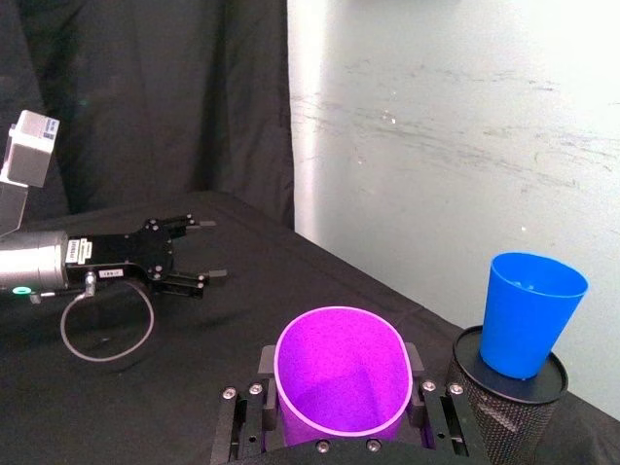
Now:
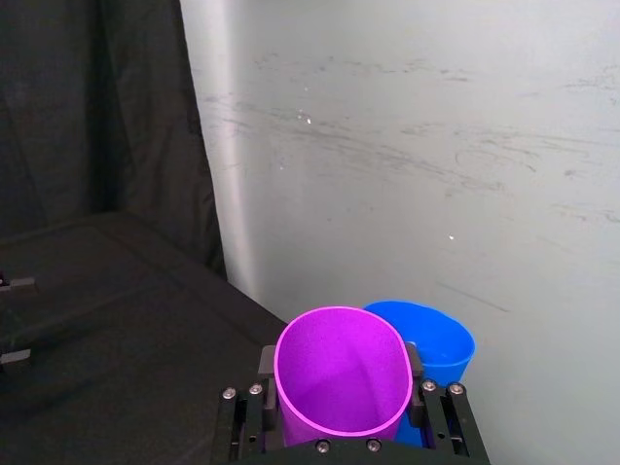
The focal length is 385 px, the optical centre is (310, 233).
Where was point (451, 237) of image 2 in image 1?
[523, 229]
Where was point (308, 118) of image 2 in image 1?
[392, 118]
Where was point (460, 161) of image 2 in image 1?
[539, 161]
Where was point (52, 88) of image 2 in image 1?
[180, 80]
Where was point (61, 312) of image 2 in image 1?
[197, 263]
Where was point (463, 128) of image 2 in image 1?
[545, 132]
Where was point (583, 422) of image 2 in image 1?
out of view
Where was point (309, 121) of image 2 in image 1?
[393, 120]
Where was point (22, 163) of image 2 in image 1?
[149, 143]
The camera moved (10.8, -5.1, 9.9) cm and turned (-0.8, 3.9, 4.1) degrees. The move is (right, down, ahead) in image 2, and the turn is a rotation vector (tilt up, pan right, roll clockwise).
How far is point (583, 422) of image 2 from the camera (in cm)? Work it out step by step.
Same point in image 1: out of view, so can't triangulate
Estimated depth ≈ 55.0 cm
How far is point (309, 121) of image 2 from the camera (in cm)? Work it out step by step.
Same point in image 1: (393, 120)
Lens distortion: small
Corrected for the turn = (393, 120) rotated by (0.8, -3.9, -4.1) degrees = (358, 111)
Parallax in x = 358 − 309 = 49 px
Pixels from centre = 358 − 310 = 48 px
Depth = (focal length × move right − pixels from centre × move ahead) ÷ parallax = (385 × 10.8 − 48 × 9.9) ÷ 49 = (4158 − 475.2) ÷ 49 = 3682.8 ÷ 49 = 75.2 cm
